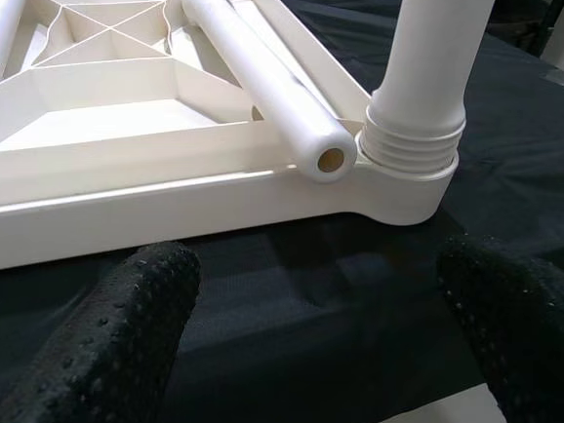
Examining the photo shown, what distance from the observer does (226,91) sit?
9.98 inches

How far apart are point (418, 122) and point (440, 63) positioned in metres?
0.026

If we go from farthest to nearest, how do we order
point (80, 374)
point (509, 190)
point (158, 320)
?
point (509, 190)
point (158, 320)
point (80, 374)

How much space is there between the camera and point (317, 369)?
0.589 feet

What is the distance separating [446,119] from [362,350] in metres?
0.113

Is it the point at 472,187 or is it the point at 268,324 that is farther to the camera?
the point at 472,187

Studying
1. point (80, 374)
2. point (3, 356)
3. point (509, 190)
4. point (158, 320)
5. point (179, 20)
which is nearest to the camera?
point (80, 374)

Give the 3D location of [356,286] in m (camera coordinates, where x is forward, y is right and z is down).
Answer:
(0.183, 0.034, 0.035)

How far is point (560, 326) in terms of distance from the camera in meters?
0.061

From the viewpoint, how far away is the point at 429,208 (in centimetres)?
20.6

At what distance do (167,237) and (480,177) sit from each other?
0.187 metres

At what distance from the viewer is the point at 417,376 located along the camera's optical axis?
20.6cm

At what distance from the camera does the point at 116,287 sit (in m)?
0.071

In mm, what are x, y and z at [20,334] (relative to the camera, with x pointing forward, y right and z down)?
(167, -110, 52)

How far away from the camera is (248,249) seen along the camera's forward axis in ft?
0.650

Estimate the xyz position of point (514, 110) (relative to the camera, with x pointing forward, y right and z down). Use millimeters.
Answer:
(308, 183, -79)

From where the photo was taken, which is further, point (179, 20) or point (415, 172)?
point (179, 20)

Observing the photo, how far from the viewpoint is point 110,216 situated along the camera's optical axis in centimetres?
18.3

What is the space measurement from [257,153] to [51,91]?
0.571ft

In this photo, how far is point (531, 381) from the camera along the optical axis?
0.215 feet

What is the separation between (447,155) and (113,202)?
158mm

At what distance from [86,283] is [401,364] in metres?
0.156

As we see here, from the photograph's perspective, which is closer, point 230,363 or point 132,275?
point 132,275
